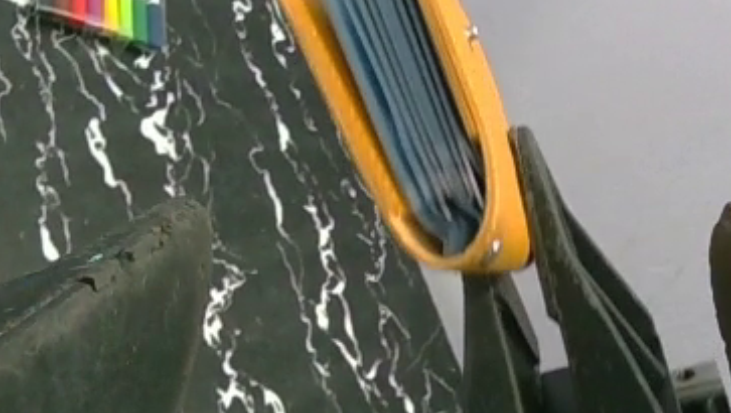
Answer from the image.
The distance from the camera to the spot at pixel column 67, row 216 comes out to 60.7 centimeters.
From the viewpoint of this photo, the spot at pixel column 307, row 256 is 74.1 centimeters away.
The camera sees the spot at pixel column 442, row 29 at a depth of 16.1 centimeters.
